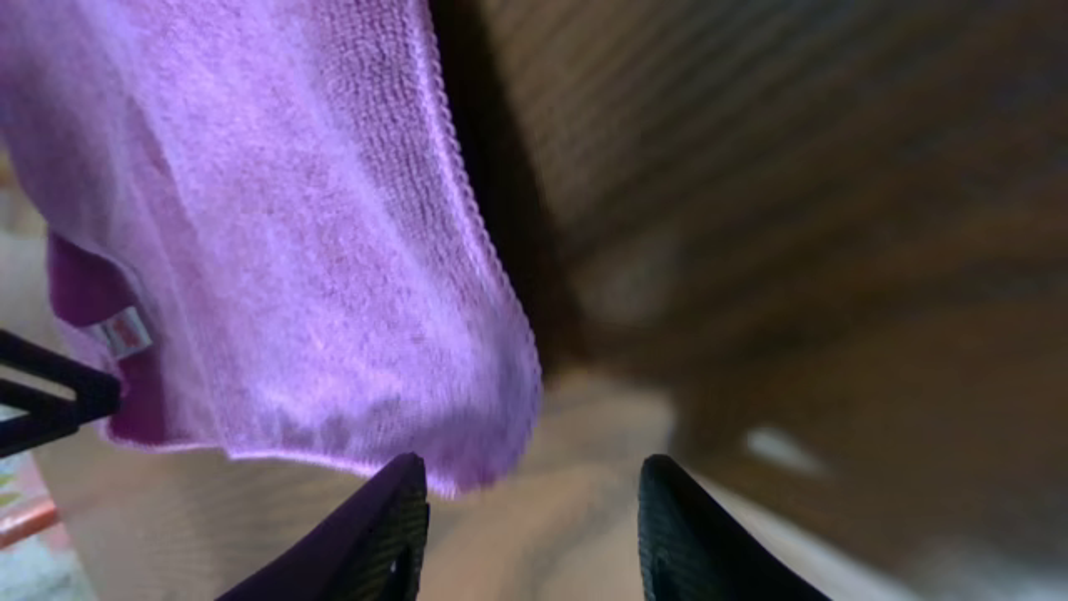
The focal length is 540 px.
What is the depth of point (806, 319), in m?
0.081
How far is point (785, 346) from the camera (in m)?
0.084
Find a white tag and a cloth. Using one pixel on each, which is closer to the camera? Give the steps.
White tag: pixel (120, 331), depth: about 24.9 cm
Cloth: pixel (227, 127), depth: about 16.0 cm
Comparison: 16.0 < 24.9
Answer: cloth
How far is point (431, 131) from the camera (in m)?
0.108
